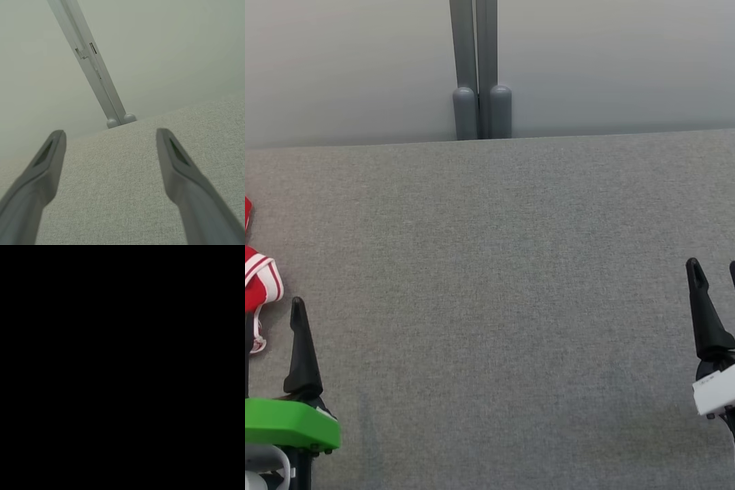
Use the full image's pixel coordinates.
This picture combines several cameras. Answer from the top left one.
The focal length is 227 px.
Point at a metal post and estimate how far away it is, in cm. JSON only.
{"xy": [80, 49], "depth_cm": 69.5}
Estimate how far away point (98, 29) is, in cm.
65.4
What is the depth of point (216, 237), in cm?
6.1
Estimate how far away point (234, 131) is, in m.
0.306
